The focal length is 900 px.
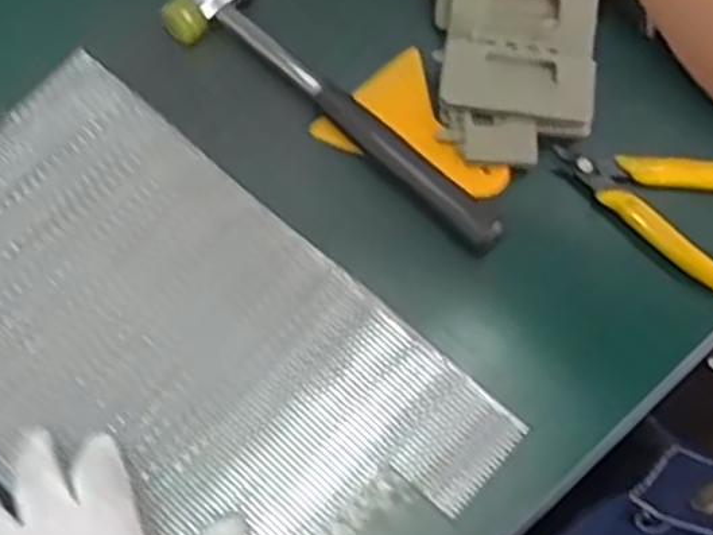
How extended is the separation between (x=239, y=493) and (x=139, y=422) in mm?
63

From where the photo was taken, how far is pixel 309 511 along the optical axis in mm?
438

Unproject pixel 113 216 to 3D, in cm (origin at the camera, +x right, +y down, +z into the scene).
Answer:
(-13.5, -2.8, 49.6)

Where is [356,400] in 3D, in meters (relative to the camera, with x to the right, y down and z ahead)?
(0.000, 0.070, 0.463)

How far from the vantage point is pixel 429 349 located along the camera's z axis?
469 millimetres

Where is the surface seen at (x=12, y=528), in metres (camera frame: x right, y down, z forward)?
(-0.153, 0.116, 0.385)

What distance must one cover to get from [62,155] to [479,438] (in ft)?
0.911

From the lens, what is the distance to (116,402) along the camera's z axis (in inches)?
17.84

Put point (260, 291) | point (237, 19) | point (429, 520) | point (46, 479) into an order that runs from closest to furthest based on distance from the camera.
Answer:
1. point (46, 479)
2. point (429, 520)
3. point (260, 291)
4. point (237, 19)

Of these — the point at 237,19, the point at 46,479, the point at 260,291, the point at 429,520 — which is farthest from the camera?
the point at 237,19

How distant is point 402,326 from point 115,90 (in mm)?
213

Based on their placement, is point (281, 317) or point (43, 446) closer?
point (43, 446)

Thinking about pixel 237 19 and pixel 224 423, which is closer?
pixel 224 423

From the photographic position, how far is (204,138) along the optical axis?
575 mm

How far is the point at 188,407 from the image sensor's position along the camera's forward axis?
457 millimetres

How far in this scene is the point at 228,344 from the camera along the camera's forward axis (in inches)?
18.58

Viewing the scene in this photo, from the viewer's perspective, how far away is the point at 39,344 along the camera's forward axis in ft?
1.514

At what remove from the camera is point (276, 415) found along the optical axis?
1.504ft

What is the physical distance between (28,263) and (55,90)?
10.8 cm

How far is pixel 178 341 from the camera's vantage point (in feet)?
1.546

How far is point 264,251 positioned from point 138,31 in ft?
0.613

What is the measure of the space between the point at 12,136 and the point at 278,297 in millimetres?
181

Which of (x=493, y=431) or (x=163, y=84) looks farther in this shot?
(x=163, y=84)
